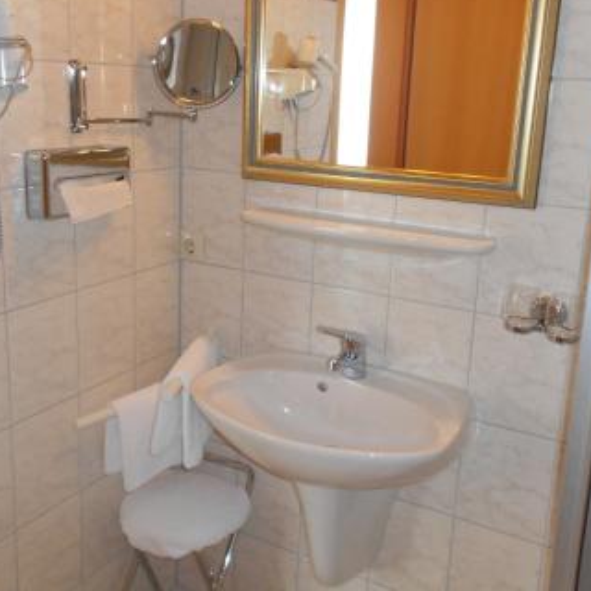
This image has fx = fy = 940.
Could you estimate how far the white towel at [183, 405] is from the camera? Answer: Depth: 178cm.
Distance of the mirror glass at [196, 63] from the lens? Answer: The camera is 188cm from the mirror glass at [196, 63].
What distance is the spot at [554, 58] from the camera at? Answer: 157cm from the camera.
Please report the distance between the lens and the spot at [349, 211]. Answer: That's 180cm.
Need depth of the spot at [204, 96] from the camera. Answer: I'd estimate 190cm.
Depth of the spot at [470, 242] from the viewer? Answer: About 164cm.
